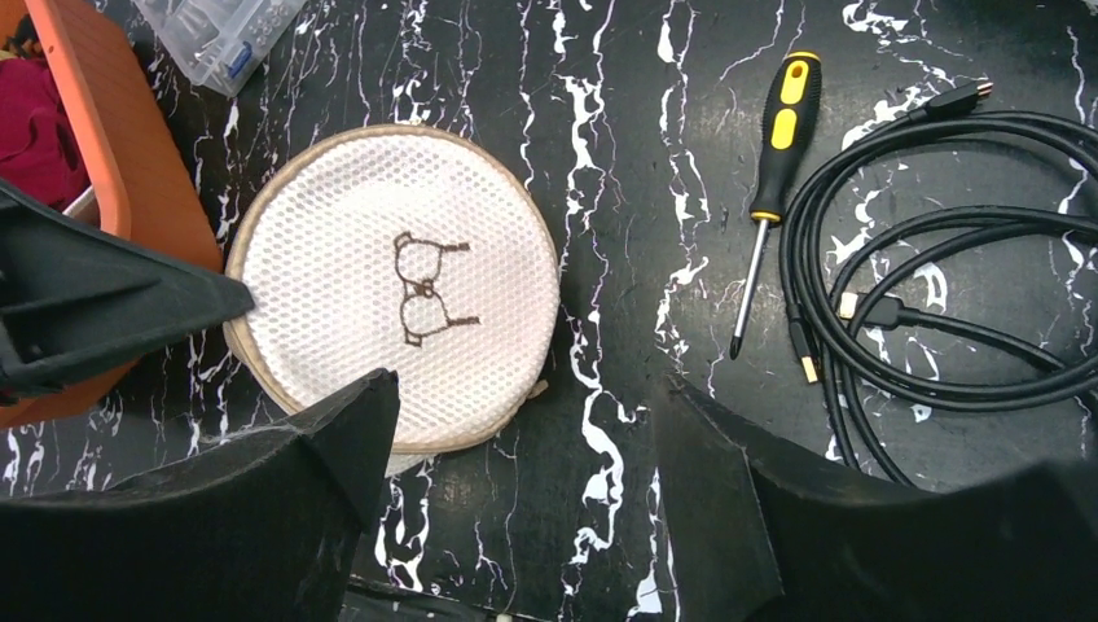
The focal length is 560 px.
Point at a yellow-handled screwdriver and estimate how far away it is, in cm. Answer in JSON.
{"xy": [790, 113], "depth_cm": 27.5}
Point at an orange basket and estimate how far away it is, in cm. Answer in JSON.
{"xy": [146, 197], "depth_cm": 39.0}
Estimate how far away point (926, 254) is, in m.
0.256
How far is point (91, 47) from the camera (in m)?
0.450
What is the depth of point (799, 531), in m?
0.063
